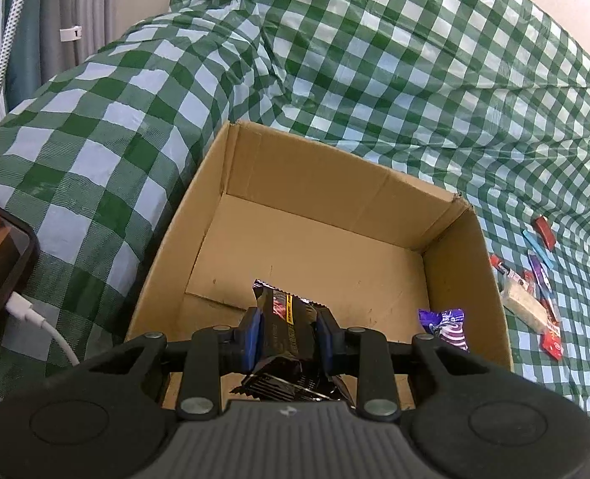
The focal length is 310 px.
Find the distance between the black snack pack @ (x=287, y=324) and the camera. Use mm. 135 millimeters
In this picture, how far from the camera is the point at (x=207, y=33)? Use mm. 326 millimeters
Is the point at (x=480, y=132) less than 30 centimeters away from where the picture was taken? no
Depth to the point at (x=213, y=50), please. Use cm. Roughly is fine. 32 centimeters
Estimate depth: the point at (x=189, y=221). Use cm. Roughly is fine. 23 centimeters
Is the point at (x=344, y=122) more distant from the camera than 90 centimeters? no
